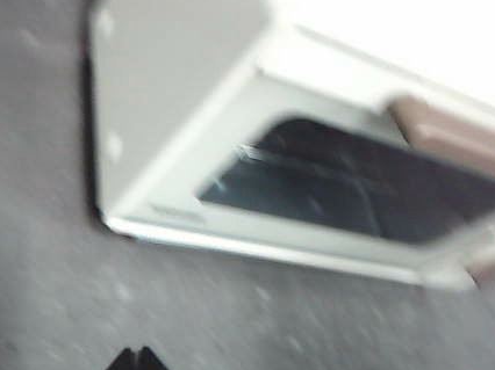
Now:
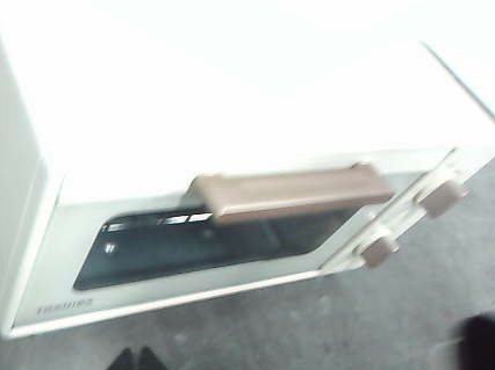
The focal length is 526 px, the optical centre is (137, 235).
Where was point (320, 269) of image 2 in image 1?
[418, 270]
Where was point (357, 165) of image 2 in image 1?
out of view
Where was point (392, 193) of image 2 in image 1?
out of view
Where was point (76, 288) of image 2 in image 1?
[195, 194]
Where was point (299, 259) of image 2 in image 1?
[406, 248]
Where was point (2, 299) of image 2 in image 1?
[123, 182]
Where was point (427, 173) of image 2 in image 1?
out of view
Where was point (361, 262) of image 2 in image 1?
[463, 281]
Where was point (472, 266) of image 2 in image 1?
out of view
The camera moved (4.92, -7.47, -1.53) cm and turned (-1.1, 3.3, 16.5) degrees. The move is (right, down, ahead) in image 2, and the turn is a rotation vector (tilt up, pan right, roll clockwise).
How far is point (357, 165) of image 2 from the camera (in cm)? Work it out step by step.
In image 1: out of view, so can't triangulate
Depth by eye ≈ 32.6 cm
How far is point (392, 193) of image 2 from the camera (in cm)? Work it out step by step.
In image 1: out of view, so can't triangulate
Depth by eye ≈ 32.2 cm
